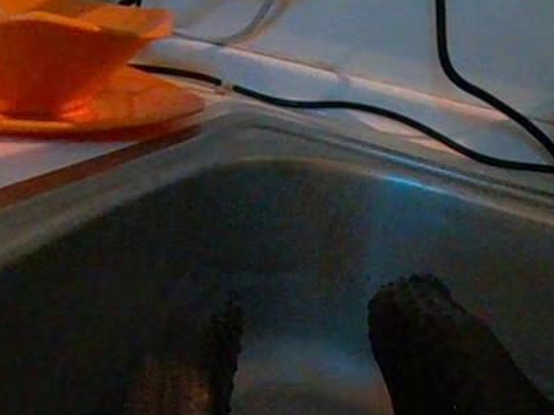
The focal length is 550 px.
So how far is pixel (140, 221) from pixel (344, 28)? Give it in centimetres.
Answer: My estimate is 26.6 centimetres.
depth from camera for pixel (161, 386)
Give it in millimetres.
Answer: Somewhere near 66 millimetres.
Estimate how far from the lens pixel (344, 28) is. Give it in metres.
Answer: It's about 0.446 metres away.
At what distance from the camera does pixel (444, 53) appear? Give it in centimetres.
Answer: It's about 38.6 centimetres away.
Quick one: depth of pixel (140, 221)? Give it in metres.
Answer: I'd estimate 0.264 metres.
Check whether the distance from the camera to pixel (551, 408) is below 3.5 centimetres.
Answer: Nope.
